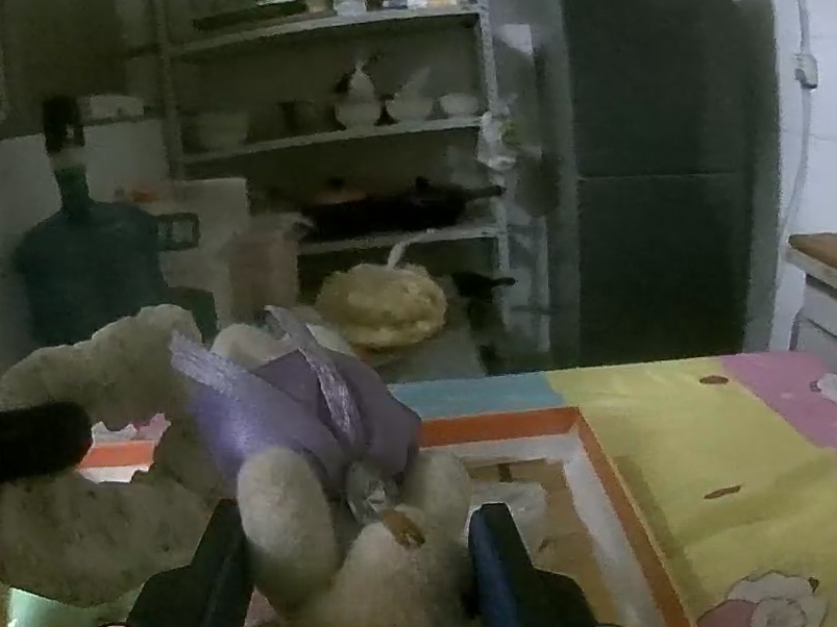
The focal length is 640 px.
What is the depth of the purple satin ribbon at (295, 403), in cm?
13.9
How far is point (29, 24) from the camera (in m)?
1.22
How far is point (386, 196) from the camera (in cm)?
207.1
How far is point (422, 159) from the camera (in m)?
2.15
